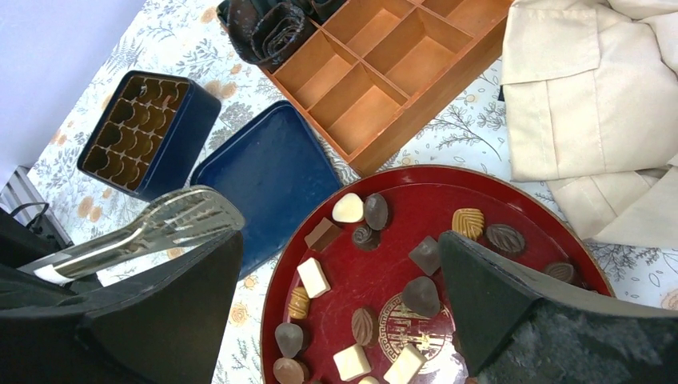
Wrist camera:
am i right that the point at (640, 58) is further from camera than the point at (113, 222)
No
How far off is the point at (485, 326) from the point at (599, 96)?
Roughly 26.0 cm
Is it more than 4 cm from the camera to the point at (485, 326)?
Yes
I want to know how far the point at (599, 96) is from the camera.
Roughly 26.9 cm
Hey, which is nearer the camera, the point at (221, 210) or the point at (616, 211)?
The point at (221, 210)
Quick one: depth of the point at (93, 249)?
Roughly 23.3 cm
What's the 3D distance the point at (93, 249) to the point at (616, 211)?
Roughly 38.5 cm
